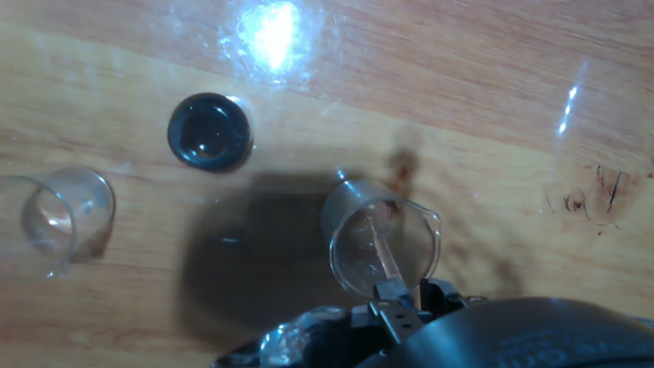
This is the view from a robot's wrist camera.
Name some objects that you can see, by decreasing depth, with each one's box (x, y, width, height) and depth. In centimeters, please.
1. clear glass beaker: [321, 180, 119, 120]; 43.8 cm
2. clear glass beaker: [0, 166, 114, 113]; 38.8 cm

